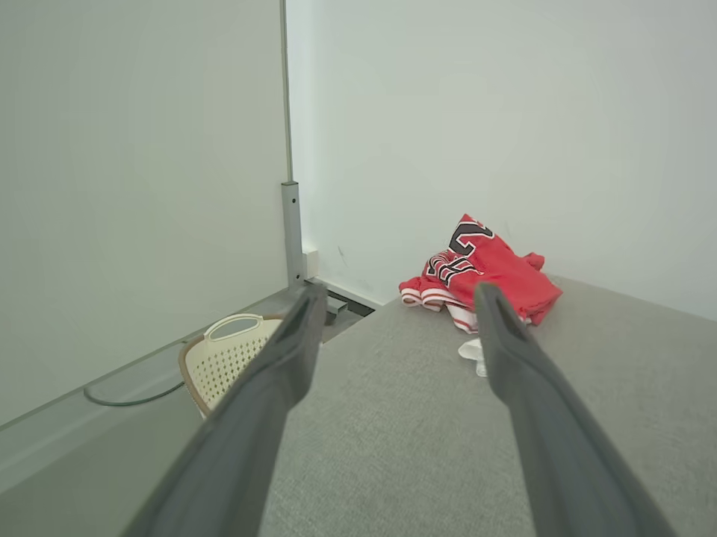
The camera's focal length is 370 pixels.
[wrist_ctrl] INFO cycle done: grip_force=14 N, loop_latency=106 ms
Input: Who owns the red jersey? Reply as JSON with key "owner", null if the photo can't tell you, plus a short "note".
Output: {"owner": null, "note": "can't tell ownership from the photo"}
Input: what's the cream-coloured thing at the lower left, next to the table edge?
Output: a perforated basket
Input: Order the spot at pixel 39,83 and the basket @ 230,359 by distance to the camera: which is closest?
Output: the spot at pixel 39,83
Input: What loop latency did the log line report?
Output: The loop latency was 106 ms.
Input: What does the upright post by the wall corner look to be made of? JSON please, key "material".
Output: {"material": "metal"}
